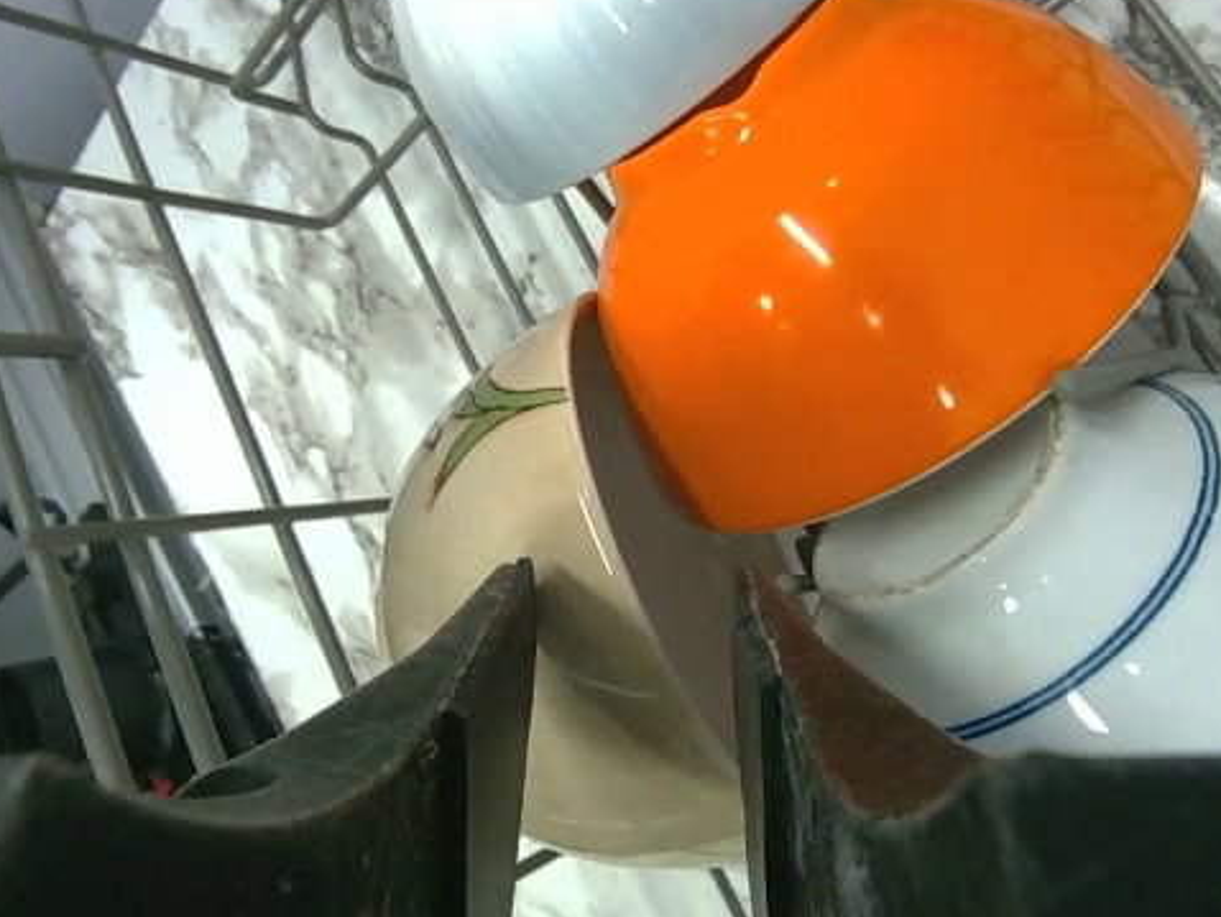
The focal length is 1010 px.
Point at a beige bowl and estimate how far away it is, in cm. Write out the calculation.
Position in the image: (530, 471)
Edge pixels: (448, 412), (722, 861)
Apparent size = sqrt((722 - 448)^2 + (861 - 412)^2) = 526 px
Physical size ≈ 9.0 cm
Distance = focal length * physical size / apparent size = 1010 * 9.0 / 526 = 17.3 cm
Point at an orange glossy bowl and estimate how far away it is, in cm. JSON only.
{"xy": [864, 259], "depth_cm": 14.6}
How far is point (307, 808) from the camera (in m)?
0.063
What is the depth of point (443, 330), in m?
0.363
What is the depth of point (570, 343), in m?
0.169
